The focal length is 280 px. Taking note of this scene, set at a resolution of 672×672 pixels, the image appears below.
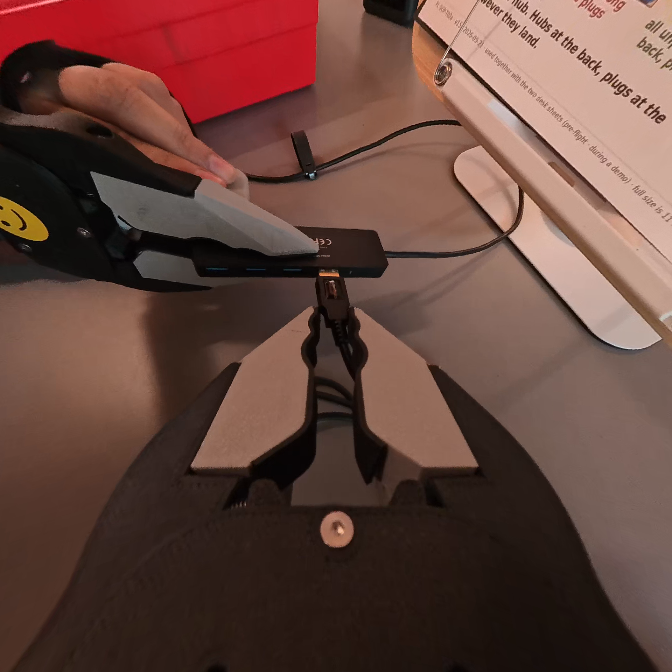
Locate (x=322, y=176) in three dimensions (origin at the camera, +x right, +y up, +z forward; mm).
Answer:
(-13, 154, 273)

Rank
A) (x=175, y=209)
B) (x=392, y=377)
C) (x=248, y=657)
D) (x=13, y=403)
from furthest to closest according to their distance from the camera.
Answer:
(x=13, y=403) > (x=175, y=209) > (x=392, y=377) > (x=248, y=657)

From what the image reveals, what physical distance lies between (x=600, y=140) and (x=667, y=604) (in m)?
0.254

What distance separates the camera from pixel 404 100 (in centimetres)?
31.3

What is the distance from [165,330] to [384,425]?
206 millimetres

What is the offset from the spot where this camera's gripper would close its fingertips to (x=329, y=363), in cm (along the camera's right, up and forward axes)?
(-0.4, -3.4, 5.6)

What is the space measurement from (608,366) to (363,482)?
0.197 m

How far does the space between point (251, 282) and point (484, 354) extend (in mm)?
190

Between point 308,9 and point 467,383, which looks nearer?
point 467,383

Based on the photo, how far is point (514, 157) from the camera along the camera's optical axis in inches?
6.13

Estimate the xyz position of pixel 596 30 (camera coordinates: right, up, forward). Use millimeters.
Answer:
(126, 147, 136)

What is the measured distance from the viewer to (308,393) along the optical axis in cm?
8.4

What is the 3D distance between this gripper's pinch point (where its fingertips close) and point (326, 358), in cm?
6.5

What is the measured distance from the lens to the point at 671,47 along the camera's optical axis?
0.121 meters

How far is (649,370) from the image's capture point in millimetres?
205

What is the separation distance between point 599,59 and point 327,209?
0.184 m

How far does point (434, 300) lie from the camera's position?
22.6 centimetres

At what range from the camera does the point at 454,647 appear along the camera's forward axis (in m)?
0.038

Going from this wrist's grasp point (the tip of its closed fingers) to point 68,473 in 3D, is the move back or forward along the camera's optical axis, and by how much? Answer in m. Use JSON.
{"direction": "forward", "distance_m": 0.030}

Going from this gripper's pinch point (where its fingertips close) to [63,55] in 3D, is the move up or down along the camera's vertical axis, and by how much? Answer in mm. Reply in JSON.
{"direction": "up", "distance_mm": 118}

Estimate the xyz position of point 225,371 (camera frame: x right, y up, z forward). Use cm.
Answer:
(-3.6, -1.2, 9.2)

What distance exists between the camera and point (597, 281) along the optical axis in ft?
0.743

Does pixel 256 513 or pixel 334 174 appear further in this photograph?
pixel 334 174

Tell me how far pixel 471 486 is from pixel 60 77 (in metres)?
0.224

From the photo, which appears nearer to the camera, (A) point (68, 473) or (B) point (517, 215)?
(A) point (68, 473)

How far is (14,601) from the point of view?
0.523 feet

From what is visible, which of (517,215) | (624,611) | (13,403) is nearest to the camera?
(624,611)
